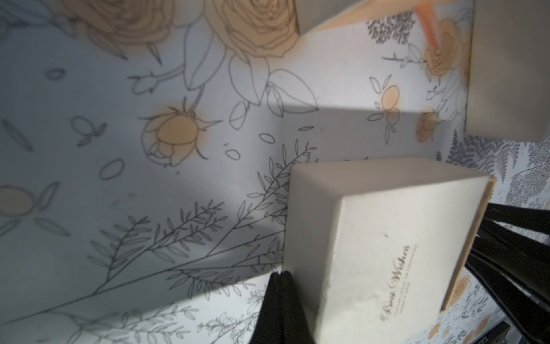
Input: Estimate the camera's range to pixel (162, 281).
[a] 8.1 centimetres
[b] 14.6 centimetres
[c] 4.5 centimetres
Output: [a]
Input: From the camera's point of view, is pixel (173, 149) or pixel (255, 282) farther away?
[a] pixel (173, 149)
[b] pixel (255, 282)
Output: [b]
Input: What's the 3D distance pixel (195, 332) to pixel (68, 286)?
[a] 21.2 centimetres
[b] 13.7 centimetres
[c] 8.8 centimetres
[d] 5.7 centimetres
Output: [d]
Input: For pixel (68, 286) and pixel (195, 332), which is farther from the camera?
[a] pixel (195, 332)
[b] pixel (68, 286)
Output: [a]
